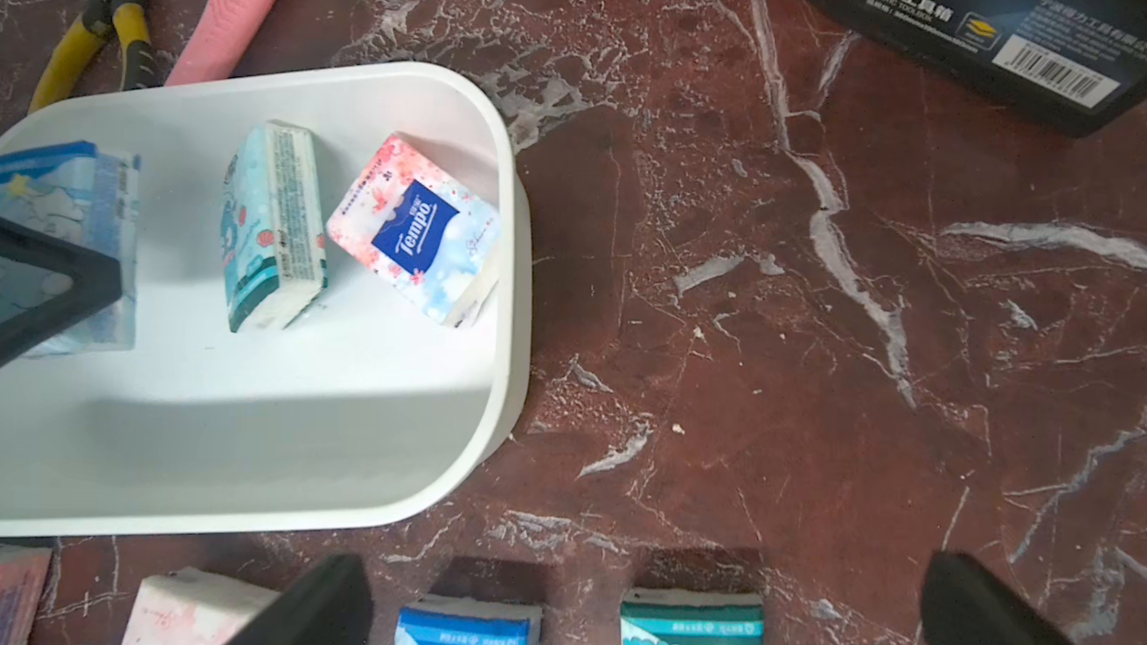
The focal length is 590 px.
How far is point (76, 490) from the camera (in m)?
0.244
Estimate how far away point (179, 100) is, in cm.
25.3
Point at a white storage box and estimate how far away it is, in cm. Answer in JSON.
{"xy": [321, 424], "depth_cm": 27.1}
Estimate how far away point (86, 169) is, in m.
0.216
